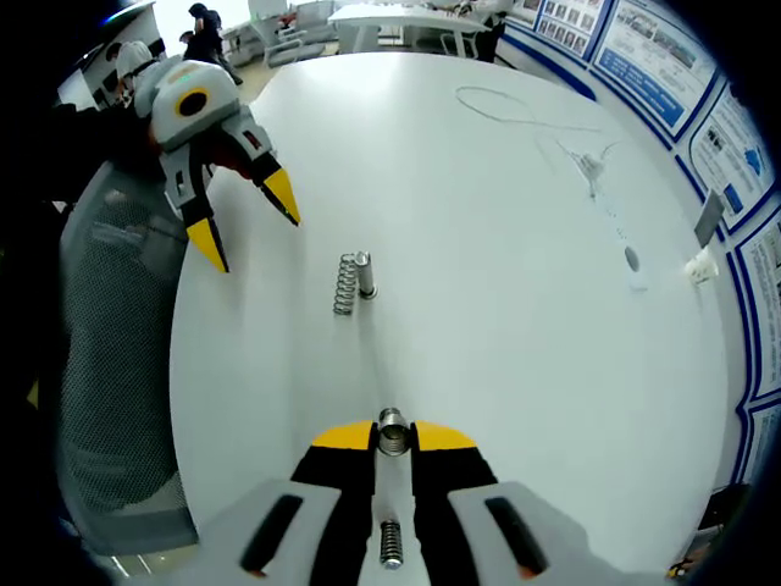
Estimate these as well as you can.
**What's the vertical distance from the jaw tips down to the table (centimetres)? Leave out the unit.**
6.6

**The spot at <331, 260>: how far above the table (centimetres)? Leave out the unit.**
0.0

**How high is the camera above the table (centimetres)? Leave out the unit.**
20.5

